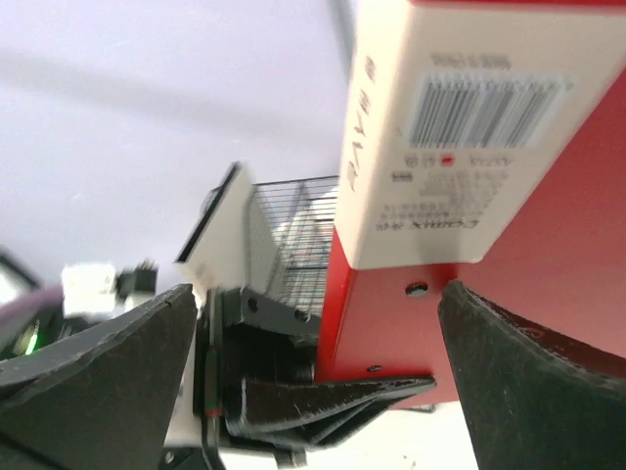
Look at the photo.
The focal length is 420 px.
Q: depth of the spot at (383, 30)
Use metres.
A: Looks like 0.084 m.
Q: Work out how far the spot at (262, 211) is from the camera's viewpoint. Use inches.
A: I'd estimate 32.8 in.
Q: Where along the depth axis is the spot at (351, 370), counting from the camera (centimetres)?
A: Depth: 21.1 cm.
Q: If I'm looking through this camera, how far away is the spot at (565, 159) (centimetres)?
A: Depth: 10.9 cm.
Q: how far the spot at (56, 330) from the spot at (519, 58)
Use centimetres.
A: Best guess: 24.4 cm.
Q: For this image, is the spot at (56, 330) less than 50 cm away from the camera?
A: yes
